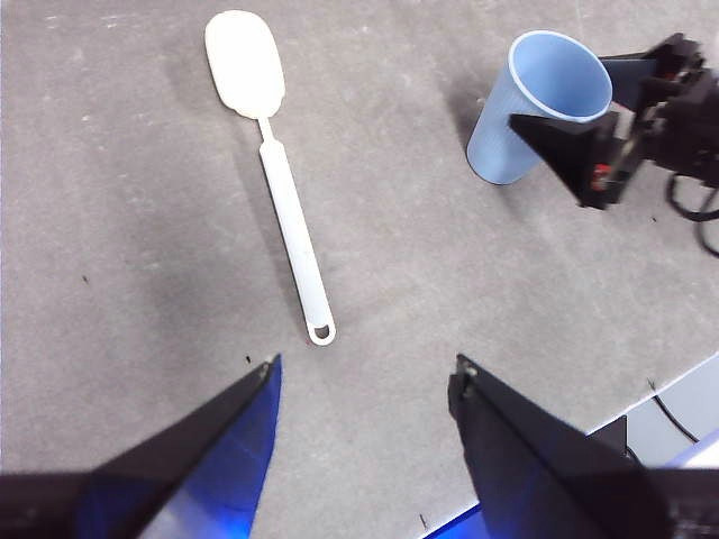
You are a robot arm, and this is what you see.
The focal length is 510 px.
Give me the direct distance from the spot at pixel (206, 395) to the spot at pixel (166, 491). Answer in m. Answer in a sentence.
The 3D distance between the spot at pixel (206, 395) and the spot at pixel (166, 491) comes to 0.284 m.
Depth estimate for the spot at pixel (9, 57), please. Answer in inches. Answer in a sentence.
The spot at pixel (9, 57) appears at a camera distance of 16.1 in.
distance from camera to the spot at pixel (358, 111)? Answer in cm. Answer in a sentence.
Seen from the camera, the spot at pixel (358, 111) lies at a depth of 46.4 cm.
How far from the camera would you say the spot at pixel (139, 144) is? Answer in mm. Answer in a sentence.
The depth of the spot at pixel (139, 144) is 404 mm.
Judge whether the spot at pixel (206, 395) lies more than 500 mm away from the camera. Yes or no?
no
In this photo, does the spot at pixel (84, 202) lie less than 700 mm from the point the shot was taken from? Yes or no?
yes
